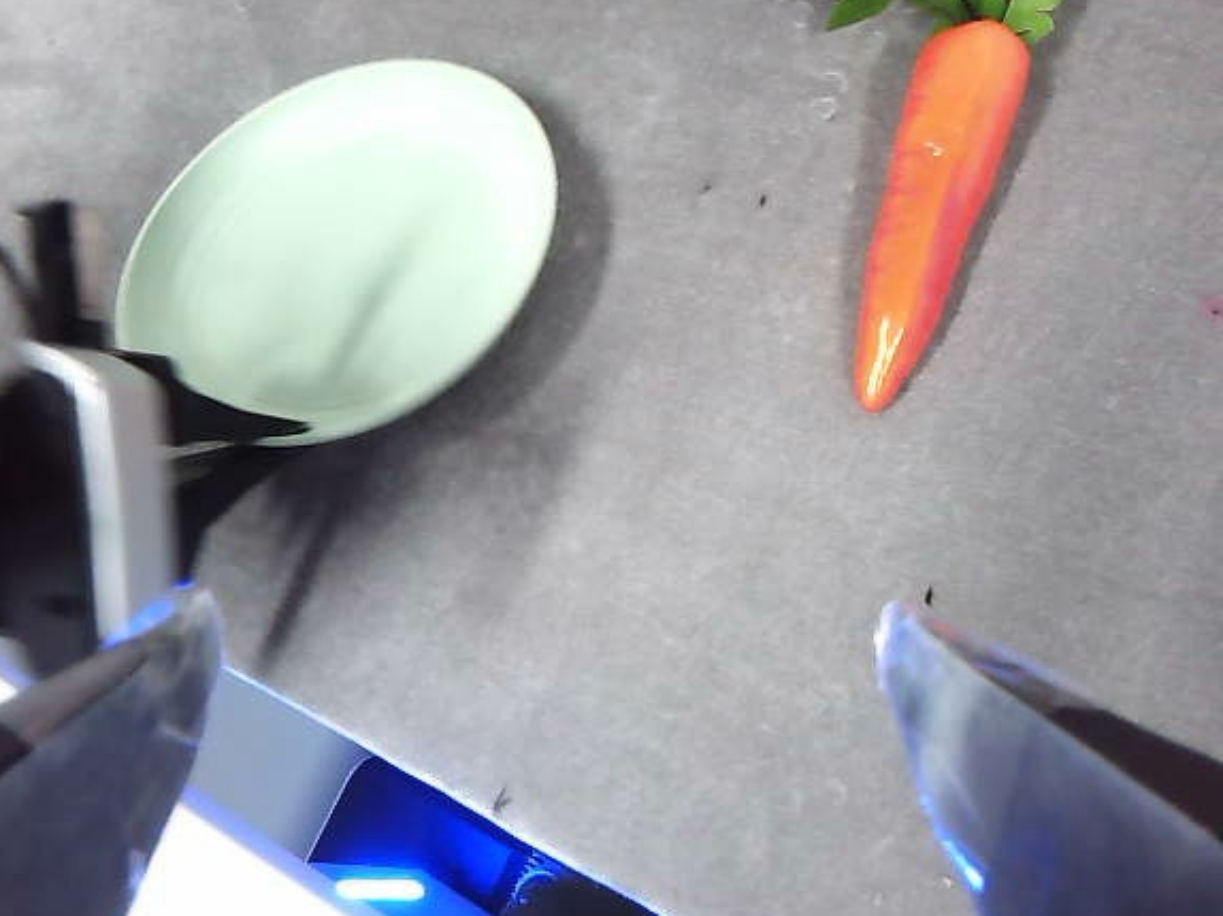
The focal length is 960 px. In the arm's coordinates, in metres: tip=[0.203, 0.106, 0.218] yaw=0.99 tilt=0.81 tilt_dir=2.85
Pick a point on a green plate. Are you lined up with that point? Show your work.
Green plate: at (344, 250)
Where the gripper would land, going straight down: (727, 759)
Error right in the picture ≈ -0.159 m
Error up in the picture ≈ 0.221 m
Picture right, in the arm's axes = (cos(yaw), sin(yaw)) = (cos(0.99), sin(0.99)) = (0.549, 0.836)
Picture up, in the arm's axes = (-sin(yaw), cos(yaw)) = (-0.836, 0.549)
Move = error right × picture right + error up × picture up = -0.159 × (0.549, 0.836) + 0.221 × (-0.836, 0.549) = (-0.272, -0.012) m
New position = tip + move = (0.203, 0.106) + (-0.272, -0.012) = (-0.069, 0.094) m
Distance to move = √((-0.272)² + (-0.012)²) = 0.272 m
Lined up (within 0.02 m)? 0.272 ≥ 0.02, so no
